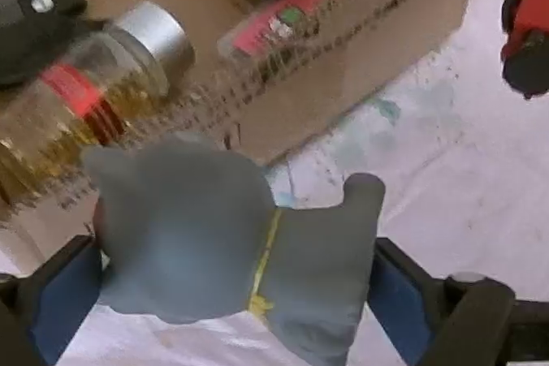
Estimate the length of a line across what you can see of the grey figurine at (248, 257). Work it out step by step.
Actual size ≈ 6.2 cm
Edge pixels: (94, 224), (368, 283)
Size in the image = √((368 - 94)² + (283 - 224)²) = 280 px
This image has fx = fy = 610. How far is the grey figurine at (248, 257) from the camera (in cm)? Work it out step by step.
Depth = focal length × actual size / size in the image = 610 × 6.2 / 280 = 13.5 cm
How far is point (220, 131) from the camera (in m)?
0.220
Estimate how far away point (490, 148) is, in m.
0.272
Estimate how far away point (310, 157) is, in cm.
27.5
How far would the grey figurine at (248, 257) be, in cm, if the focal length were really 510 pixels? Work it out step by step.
Depth = focal length × actual size / size in the image = 510 × 6.2 / 280 = 11.3 cm
